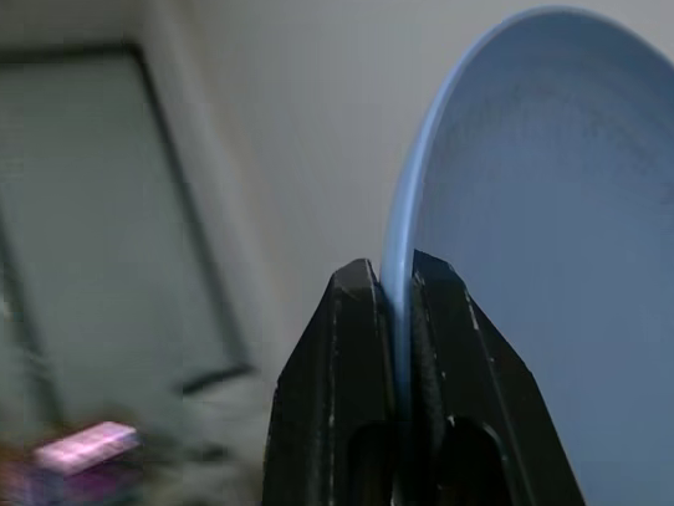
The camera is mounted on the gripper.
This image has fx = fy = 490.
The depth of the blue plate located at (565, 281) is 6 inches.
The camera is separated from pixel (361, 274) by 3 inches.
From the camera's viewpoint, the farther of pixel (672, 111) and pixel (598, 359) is pixel (672, 111).
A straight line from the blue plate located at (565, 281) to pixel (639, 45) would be 3 inches long.
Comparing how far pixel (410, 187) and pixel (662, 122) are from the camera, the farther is pixel (662, 122).
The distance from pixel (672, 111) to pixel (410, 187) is 6 inches.
